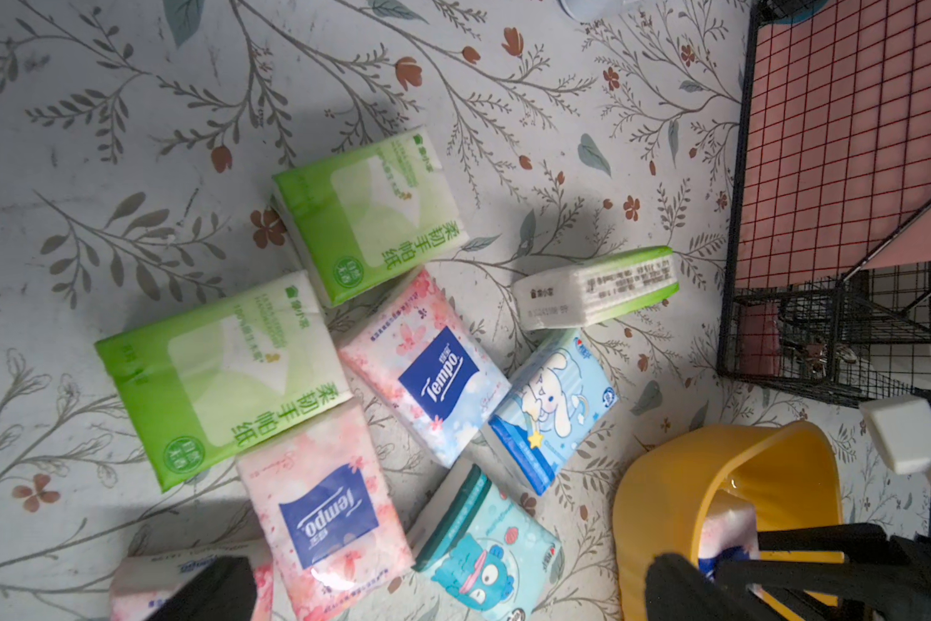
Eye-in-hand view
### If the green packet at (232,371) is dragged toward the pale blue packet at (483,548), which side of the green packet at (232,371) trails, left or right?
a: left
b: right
a: left

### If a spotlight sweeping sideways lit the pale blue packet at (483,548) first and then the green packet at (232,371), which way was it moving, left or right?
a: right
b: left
b: left

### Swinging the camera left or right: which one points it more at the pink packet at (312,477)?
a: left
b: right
a: left

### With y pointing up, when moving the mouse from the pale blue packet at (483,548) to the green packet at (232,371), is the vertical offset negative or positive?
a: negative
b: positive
b: positive

